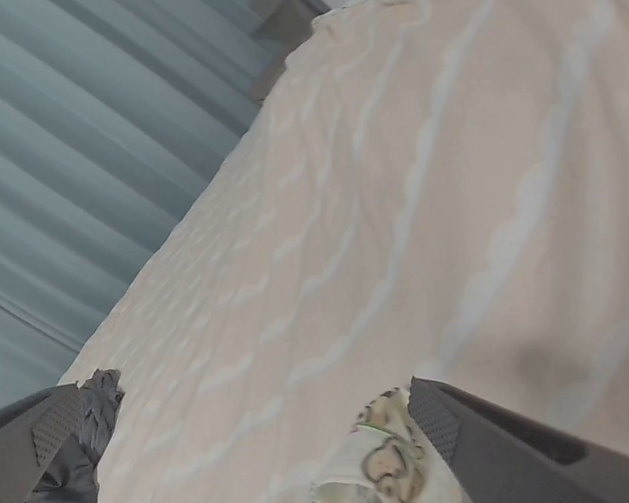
### Estimate the camera's range to the surface at [204, 428].
[A] 29.3 in [B] 13.4 in
[B]

### Tell me the distance from the viewpoint to the surface at [362, 302].
[A] 16.8 in [B] 10.6 in
[B]

### The surface at [97, 132] or the surface at [154, 434]: which one is nearer the camera?
[A] the surface at [97, 132] [B] the surface at [154, 434]
[B]

### what depth is the surface at [138, 494] at
[A] 27.3 in [B] 54.3 in [C] 107.8 in [D] 13.7 in
[D]

### How far does the surface at [154, 434] sit from the surface at [362, 302]?
[A] 7.1 in [B] 13.9 in
[B]

### At what distance from the camera does the surface at [18, 91] appear?
[A] 16.3 in [B] 35.6 in [C] 7.4 in
[B]

### What depth does the camera see the surface at [346, 373] at?
[A] 2.5 in [B] 9.9 in [C] 5.0 in [D] 1.3 in
[B]

